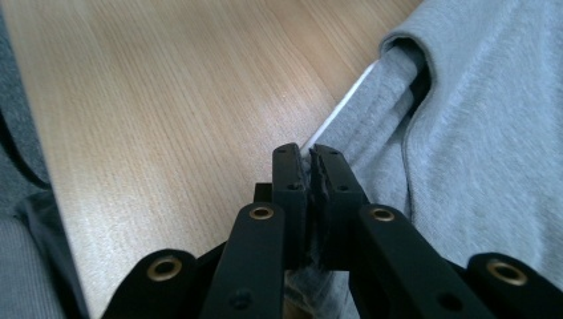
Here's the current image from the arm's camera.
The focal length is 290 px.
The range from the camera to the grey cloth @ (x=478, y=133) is 0.15m.
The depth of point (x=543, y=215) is 0.13m.
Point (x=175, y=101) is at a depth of 0.13m.
